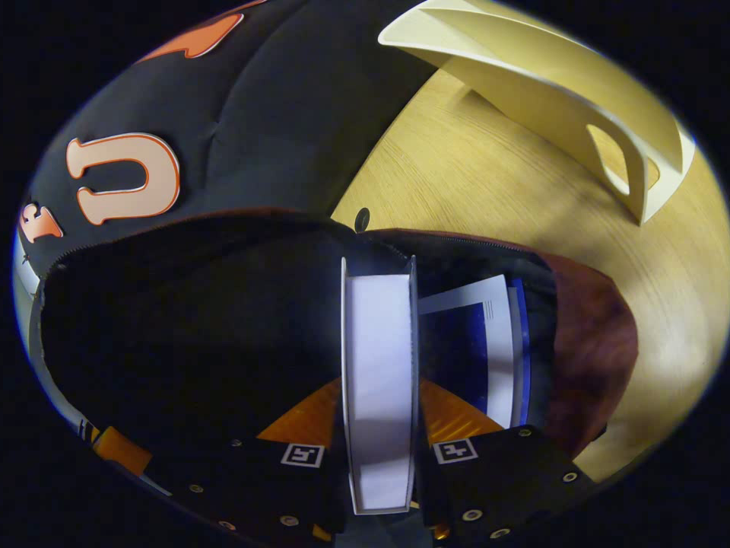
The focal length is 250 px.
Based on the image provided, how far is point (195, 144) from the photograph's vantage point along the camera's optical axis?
0.282 metres

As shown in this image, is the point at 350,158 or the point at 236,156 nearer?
the point at 236,156

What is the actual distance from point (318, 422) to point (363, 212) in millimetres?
417

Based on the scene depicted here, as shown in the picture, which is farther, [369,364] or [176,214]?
[176,214]

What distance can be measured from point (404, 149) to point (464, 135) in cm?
13.0

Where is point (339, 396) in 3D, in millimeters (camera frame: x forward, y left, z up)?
(114, 14, -72)

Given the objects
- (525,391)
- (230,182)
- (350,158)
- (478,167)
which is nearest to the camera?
(525,391)

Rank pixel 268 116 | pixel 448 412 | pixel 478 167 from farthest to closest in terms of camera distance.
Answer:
pixel 268 116
pixel 478 167
pixel 448 412

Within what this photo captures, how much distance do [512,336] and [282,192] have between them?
1.583ft

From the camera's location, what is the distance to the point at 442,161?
28.0 centimetres

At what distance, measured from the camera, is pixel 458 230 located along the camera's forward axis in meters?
0.251

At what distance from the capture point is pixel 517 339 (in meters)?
0.138

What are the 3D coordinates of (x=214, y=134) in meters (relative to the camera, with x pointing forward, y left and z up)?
(0.283, 0.247, 0.261)

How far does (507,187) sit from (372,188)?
277 millimetres

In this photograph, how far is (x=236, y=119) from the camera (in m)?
0.276

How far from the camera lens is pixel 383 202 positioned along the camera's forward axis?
39.2 cm

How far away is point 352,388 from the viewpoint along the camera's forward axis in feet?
0.346

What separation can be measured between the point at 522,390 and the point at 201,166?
54.9 cm

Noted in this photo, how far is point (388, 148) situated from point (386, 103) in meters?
0.108

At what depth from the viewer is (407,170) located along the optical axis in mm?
346

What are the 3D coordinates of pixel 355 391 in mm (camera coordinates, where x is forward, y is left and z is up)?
(105, 5, -63)

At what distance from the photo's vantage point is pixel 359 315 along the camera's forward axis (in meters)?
0.116

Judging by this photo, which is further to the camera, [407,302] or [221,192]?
[221,192]
